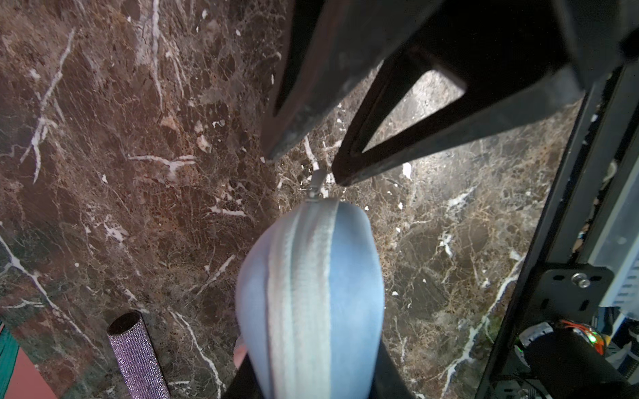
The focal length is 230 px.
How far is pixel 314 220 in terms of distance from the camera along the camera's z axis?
7.1 cm

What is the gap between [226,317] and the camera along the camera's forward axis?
0.307 m

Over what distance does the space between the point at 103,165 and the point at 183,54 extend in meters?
0.145

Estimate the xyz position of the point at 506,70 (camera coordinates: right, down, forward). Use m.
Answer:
(0.054, -0.035, 0.066)

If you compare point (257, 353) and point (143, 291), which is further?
point (143, 291)

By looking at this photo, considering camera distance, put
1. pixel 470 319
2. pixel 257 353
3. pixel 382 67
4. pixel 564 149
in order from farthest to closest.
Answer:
1. pixel 470 319
2. pixel 564 149
3. pixel 382 67
4. pixel 257 353

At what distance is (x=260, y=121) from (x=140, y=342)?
32.3 cm

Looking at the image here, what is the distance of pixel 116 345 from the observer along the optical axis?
0.287 meters

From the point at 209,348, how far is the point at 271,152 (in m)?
0.069

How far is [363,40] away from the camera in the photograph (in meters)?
0.047

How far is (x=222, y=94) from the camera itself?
201mm

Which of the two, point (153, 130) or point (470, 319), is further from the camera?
point (470, 319)

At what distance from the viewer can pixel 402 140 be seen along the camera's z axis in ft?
0.290

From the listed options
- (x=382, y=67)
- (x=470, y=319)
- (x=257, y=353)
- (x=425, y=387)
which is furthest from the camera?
(x=470, y=319)

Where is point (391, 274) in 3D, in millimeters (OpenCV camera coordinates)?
(82, 81, 270)

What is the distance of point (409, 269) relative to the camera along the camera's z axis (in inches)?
10.46

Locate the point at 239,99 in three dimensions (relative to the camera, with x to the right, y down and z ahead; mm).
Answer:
(-73, -85, 202)

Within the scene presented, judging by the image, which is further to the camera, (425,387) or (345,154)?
(345,154)

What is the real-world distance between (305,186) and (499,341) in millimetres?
304

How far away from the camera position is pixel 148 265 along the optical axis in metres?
0.281

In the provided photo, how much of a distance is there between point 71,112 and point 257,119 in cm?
18.6

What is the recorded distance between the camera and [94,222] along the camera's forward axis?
26.0cm

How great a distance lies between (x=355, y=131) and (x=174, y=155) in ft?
0.658
